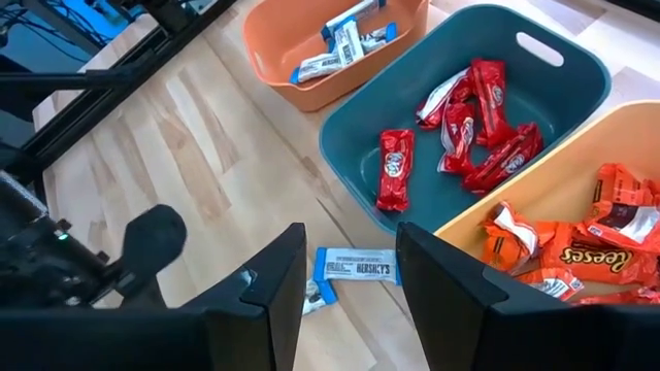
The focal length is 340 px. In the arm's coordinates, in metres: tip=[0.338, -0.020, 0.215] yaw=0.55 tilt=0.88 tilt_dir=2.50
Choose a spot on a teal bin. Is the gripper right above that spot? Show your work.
Teal bin: pixel (555, 94)
Going straight down, the gripper lands at: (440, 303)
Offset right in the picture ≈ 0.122 m
Offset up in the picture ≈ 0.165 m
Picture right, in the arm's axes = (cos(yaw), sin(yaw)) = (cos(0.55), sin(0.55)) = (0.853, 0.523)
Picture up, in the arm's axes = (-sin(yaw), cos(yaw)) = (-0.523, 0.853)
Move = offset right · picture right + offset up · picture up = 0.122 · (0.853, 0.523) + 0.165 · (-0.523, 0.853) = (0.018, 0.205) m
Goal = tip + move = (0.338, -0.020) + (0.018, 0.205) = (0.356, 0.185) m
Length of the move = √(0.018² + 0.205²) = 0.206 m
Lined up (within 0.02 m)? 0.206 ≥ 0.02, so no
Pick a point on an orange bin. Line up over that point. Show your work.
Orange bin: pixel (285, 22)
Going straight down, the gripper lands at: (440, 303)
Offset right in the picture ≈ -0.142 m
Offset up in the picture ≈ 0.345 m
Picture right, in the arm's axes = (cos(yaw), sin(yaw)) = (cos(0.55), sin(0.55)) = (0.853, 0.523)
Picture up, in the arm's axes = (-sin(yaw), cos(yaw)) = (-0.523, 0.853)
Move = offset right · picture right + offset up · picture up = -0.142 · (0.853, 0.523) + 0.345 · (-0.523, 0.853) = (-0.302, 0.220) m
Goal = tip + move = (0.338, -0.020) + (-0.302, 0.220) = (0.036, 0.200) m
Length of the move = √((-0.302)² + 0.220²) = 0.374 m
Lined up already (within 0.02 m)? 0.374 ≥ 0.02, so no
